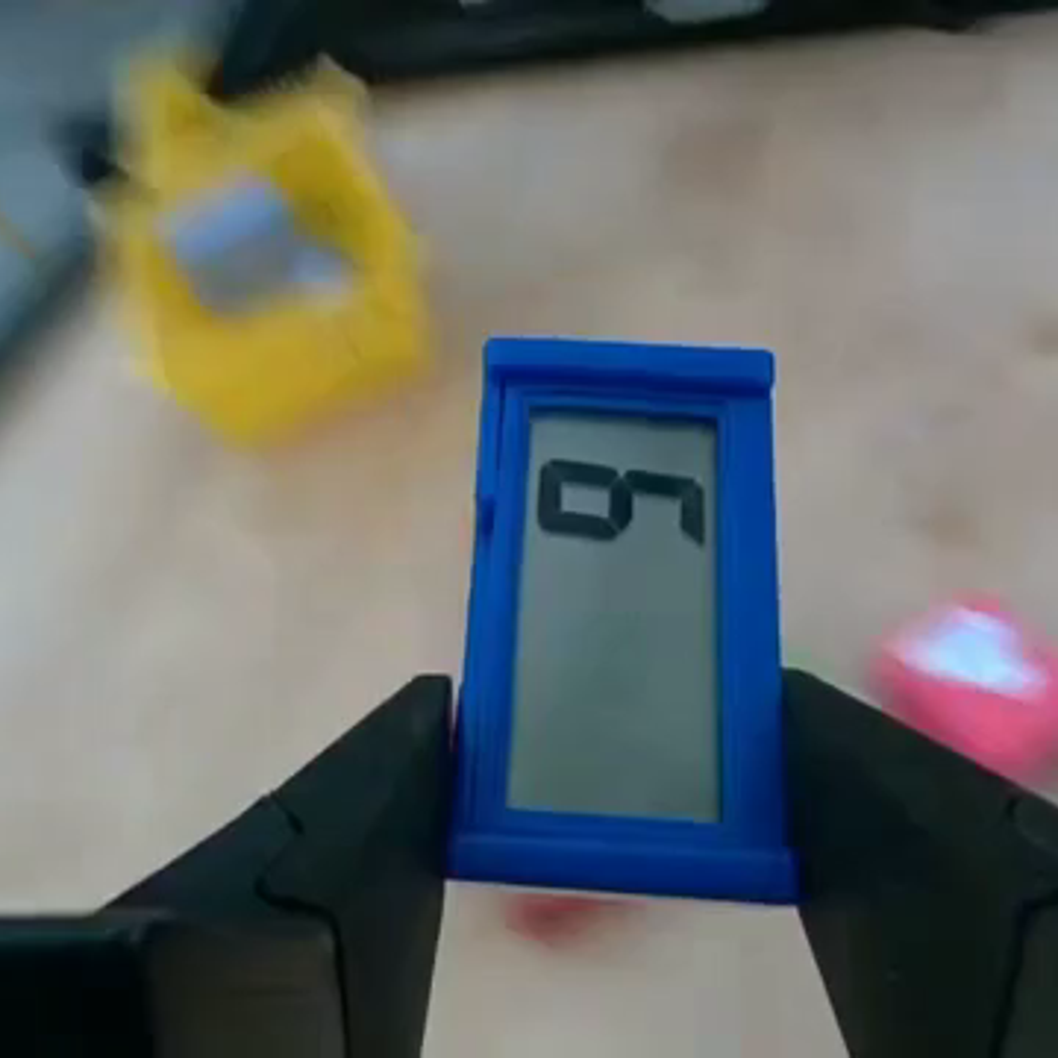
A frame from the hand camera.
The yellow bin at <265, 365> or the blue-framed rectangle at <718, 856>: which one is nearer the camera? the blue-framed rectangle
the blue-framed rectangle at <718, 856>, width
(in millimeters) 32 millimeters
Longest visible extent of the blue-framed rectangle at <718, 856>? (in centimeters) 6 centimeters
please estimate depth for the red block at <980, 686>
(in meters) 0.21 meters
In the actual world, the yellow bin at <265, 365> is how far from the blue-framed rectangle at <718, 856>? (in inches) 12 inches
